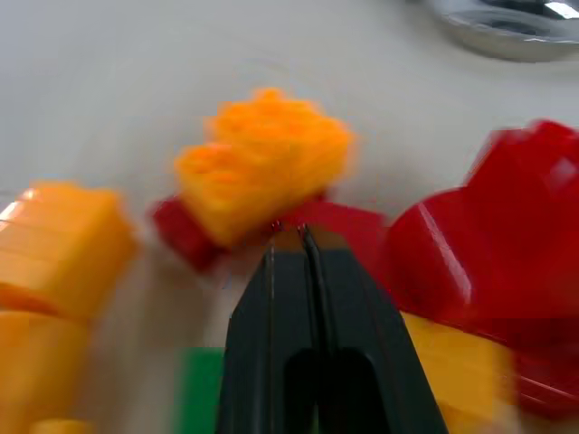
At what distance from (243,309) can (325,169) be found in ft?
0.297

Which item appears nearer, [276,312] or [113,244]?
[276,312]

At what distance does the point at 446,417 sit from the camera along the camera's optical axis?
0.086 metres

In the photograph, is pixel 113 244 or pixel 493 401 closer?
pixel 493 401

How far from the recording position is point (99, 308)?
0.123 meters

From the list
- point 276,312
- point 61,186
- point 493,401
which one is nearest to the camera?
point 276,312

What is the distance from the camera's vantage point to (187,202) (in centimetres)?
13.5

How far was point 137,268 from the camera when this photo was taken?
0.139 metres

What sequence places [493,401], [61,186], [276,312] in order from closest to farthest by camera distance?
[276,312], [493,401], [61,186]

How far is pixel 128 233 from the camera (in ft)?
0.442

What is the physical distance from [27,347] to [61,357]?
0.010 metres

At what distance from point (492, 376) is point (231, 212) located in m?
0.089

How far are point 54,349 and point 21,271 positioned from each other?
0.080ft

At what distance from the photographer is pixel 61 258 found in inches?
4.14

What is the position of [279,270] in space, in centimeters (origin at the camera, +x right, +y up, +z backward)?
(-0.1, -1.0, -6.8)

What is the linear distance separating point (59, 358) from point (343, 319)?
90mm

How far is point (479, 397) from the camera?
8.9 centimetres

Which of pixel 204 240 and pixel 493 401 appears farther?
pixel 204 240

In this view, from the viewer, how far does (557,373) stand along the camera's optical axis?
4.20 inches

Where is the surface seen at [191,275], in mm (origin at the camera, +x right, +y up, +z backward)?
(-37, -24, -142)

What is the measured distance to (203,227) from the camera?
0.131 m

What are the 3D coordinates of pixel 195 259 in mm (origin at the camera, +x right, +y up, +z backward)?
(-33, -16, -131)
